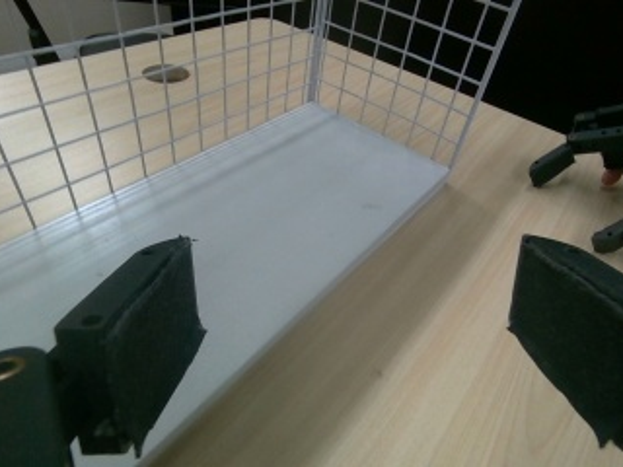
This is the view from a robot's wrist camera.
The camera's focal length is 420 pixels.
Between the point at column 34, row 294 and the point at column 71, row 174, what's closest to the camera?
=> the point at column 34, row 294
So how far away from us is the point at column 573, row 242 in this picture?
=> 33.0cm
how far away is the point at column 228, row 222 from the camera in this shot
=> 27.8cm
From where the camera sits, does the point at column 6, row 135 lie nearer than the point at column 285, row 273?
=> no
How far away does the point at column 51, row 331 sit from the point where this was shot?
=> 21.3cm
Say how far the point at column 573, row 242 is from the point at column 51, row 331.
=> 36.0cm
